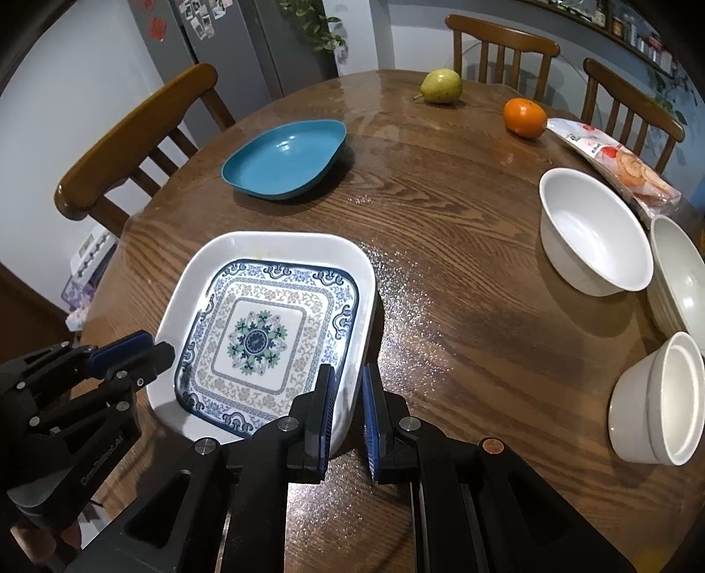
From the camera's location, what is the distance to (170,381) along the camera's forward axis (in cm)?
15.3

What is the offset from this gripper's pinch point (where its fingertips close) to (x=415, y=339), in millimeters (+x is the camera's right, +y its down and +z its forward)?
(38, -14, 29)

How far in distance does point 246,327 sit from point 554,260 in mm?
216

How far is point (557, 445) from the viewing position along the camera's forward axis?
11.2cm

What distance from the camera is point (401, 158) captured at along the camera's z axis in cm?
24.1

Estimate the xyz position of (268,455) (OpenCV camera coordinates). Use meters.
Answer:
(-0.022, 0.042, 0.064)

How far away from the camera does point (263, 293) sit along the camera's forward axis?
6.90 inches

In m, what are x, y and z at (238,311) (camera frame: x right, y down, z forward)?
(-0.075, 0.006, 0.172)

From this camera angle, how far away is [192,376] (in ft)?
0.51

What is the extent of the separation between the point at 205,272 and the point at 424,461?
19.2cm

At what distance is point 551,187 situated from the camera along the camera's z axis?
0.15m

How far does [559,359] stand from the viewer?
0.444 feet

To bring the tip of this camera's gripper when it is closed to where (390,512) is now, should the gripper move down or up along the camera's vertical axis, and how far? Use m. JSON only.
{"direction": "down", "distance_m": 0.078}

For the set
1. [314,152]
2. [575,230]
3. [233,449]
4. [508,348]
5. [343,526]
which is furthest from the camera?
[314,152]

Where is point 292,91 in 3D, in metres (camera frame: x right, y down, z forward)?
(-0.250, -0.918, 0.905)

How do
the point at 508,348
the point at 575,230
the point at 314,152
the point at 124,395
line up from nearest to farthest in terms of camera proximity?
the point at 124,395
the point at 508,348
the point at 575,230
the point at 314,152

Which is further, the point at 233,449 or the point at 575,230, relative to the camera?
the point at 575,230

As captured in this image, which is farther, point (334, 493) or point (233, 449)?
point (334, 493)

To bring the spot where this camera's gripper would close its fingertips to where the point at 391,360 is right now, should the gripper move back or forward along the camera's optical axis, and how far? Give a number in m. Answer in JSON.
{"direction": "forward", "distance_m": 0.026}

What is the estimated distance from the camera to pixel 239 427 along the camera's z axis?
137mm

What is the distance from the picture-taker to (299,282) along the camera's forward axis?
173 mm

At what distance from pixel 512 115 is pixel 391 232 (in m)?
0.24

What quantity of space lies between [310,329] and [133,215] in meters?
0.36

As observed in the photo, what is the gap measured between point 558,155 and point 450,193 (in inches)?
7.63

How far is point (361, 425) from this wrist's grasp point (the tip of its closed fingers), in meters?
0.03

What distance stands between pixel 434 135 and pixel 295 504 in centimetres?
35.8
